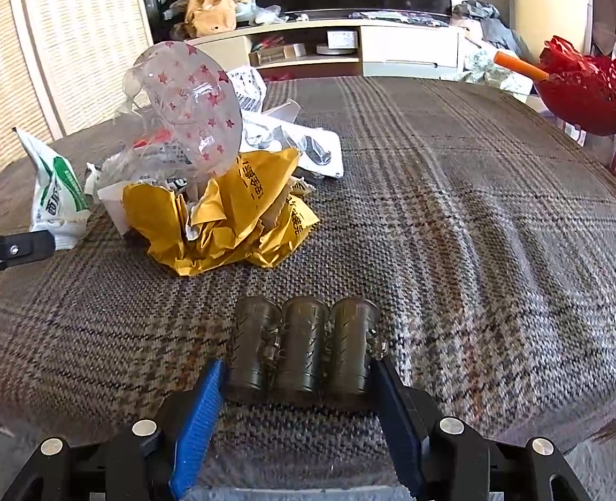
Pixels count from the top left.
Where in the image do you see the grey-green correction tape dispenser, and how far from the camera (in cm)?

Grey-green correction tape dispenser not visible.

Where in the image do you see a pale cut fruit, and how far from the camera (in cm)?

Not visible.

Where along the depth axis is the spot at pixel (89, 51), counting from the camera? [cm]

About 63.7 centimetres.

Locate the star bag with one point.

(193, 103)

